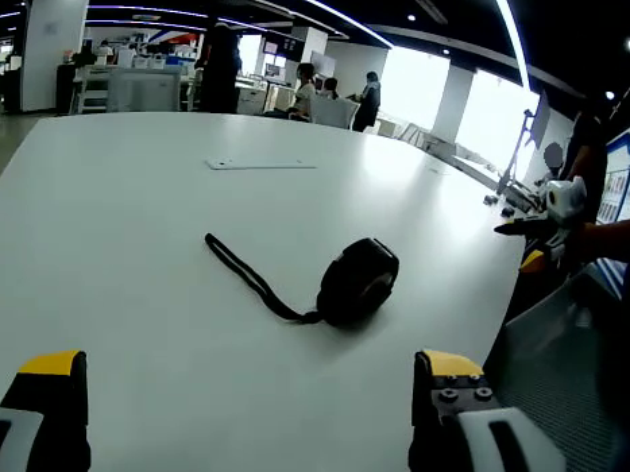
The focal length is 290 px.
the spot at pixel x=198, y=418 distance to camera:
6.5 inches
the spot at pixel x=101, y=251 vs the spot at pixel x=475, y=140 nearer:
The spot at pixel x=101, y=251
distance camera to the spot at pixel x=383, y=336:
11.9 inches
depth difference (the spot at pixel x=50, y=135 farther than the spot at pixel x=252, y=403):
11.5 inches
the spot at pixel x=395, y=418 depth value:
8.5 inches
point-to-point distance the spot at pixel x=383, y=336–the spot at pixel x=50, y=135:
35.2 inches
